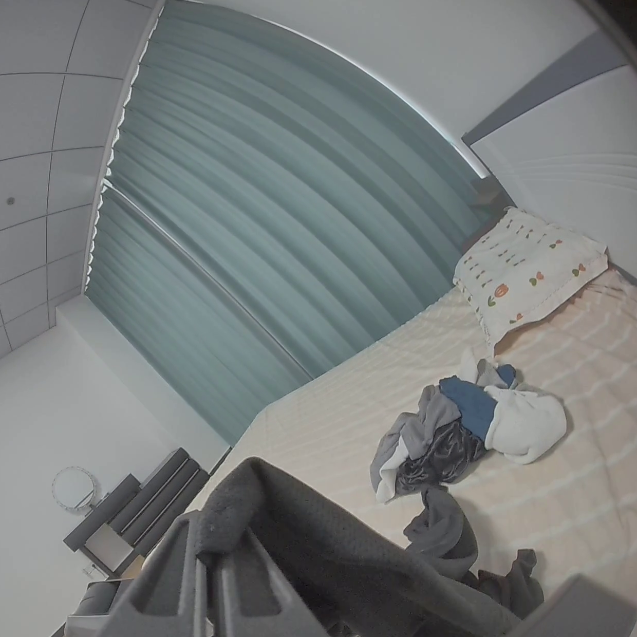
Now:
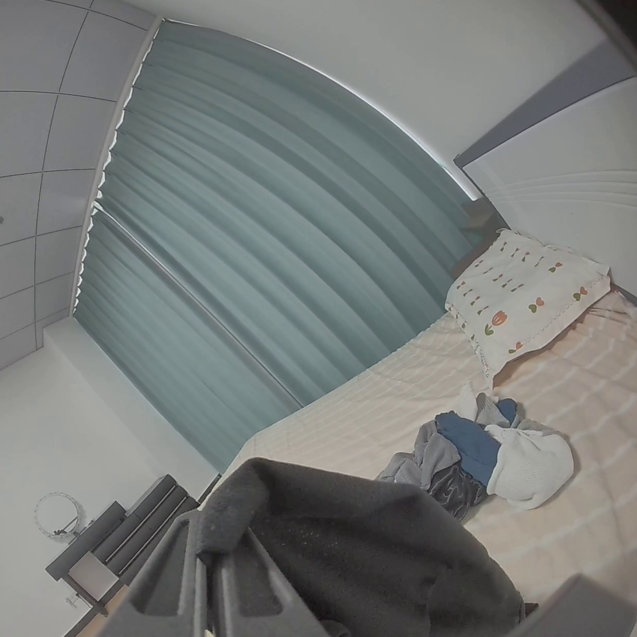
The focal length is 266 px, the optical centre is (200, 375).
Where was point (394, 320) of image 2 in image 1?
[402, 293]
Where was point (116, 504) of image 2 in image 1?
[131, 477]
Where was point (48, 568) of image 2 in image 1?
[65, 540]
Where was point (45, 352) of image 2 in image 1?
[59, 330]
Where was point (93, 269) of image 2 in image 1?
[104, 246]
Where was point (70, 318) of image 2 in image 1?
[82, 296]
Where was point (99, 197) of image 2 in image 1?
[108, 174]
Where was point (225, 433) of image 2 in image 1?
[236, 406]
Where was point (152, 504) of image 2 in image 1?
[166, 476]
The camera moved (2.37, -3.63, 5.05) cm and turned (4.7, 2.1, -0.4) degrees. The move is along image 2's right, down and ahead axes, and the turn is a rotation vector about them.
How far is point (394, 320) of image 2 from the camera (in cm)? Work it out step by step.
In image 1: (402, 293)
Lens distortion: too large to triangulate
Depth by eye ~ 134.8 cm
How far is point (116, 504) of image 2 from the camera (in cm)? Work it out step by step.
In image 1: (131, 477)
Lens distortion: too large to triangulate
Depth by eye ~ 258.2 cm
